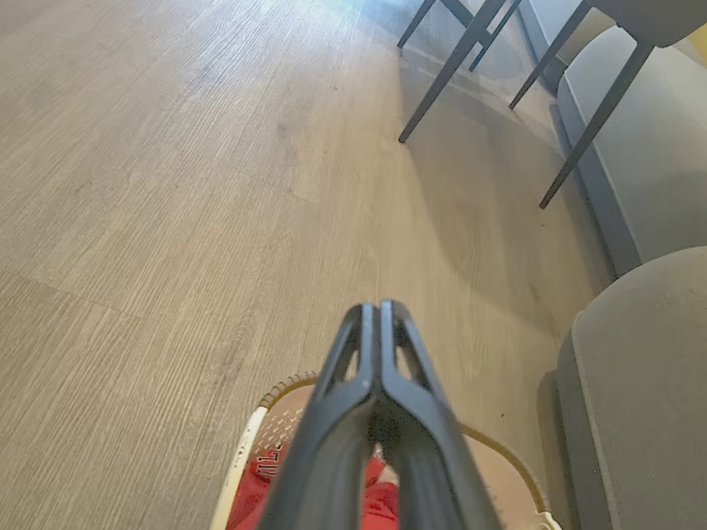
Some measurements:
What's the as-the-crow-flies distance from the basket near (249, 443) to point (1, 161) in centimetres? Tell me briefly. ~53 cm
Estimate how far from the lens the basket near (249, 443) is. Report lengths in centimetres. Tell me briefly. About 38 cm from the camera.
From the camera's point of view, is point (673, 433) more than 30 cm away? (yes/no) Yes
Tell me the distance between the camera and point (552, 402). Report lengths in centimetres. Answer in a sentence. I'd estimate 78 cm.
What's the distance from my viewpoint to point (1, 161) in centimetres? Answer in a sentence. That's 65 cm.
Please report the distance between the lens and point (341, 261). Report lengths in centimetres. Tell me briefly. Estimated at 78 cm.
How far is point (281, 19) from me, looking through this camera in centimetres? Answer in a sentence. I'd say 121 cm.
